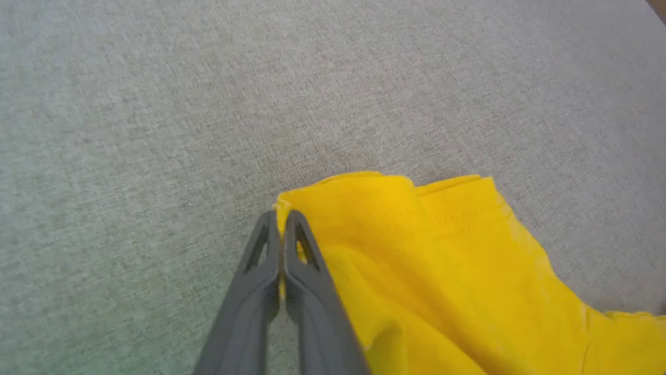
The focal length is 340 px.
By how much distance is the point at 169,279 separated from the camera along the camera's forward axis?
108 millimetres

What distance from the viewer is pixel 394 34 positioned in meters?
0.198

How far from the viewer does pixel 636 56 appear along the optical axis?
13.14 inches

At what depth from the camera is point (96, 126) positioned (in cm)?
11.5

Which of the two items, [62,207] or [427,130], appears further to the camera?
[427,130]

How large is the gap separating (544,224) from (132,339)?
0.636ft

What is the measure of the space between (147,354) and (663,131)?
0.396 m

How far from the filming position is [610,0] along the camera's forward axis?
36.9 cm

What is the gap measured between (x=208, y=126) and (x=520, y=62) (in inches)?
8.56

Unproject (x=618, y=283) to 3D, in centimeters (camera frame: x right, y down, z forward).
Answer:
(15.3, 5.2, 19.8)

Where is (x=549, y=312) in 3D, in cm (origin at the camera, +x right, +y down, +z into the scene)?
(9.2, 5.3, 15.6)

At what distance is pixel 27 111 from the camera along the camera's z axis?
107mm

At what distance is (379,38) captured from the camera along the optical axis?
0.629 feet

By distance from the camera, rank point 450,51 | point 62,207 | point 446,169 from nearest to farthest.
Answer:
point 62,207
point 446,169
point 450,51

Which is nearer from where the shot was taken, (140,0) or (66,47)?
(66,47)

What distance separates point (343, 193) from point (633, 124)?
10.84 inches

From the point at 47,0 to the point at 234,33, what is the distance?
7.9 centimetres

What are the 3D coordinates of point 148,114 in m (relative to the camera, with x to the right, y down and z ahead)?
(-0.072, -0.028, 0.124)

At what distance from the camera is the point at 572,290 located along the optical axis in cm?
18.1

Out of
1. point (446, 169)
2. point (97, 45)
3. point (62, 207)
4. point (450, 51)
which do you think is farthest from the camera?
point (450, 51)

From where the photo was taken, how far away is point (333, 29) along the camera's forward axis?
180 millimetres

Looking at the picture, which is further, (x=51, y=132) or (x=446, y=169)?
(x=446, y=169)

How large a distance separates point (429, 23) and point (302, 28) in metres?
0.091
